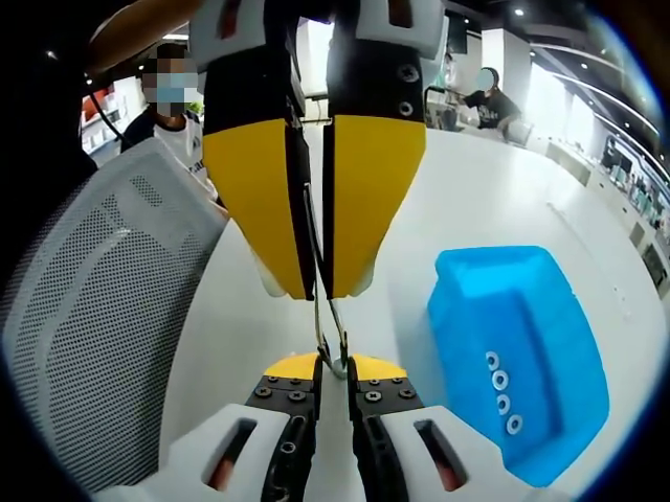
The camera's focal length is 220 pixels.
Is it the case that point column 182, row 227 lies farther from the camera than point column 409, row 310? Answer yes or no.
Yes.
Is it the case that point column 171, row 235 lies farther from the camera than point column 503, row 229? Answer yes or no.
No.
Is it the case that point column 511, row 229 lies farther from the camera than point column 185, row 275? Answer yes or no.
Yes.
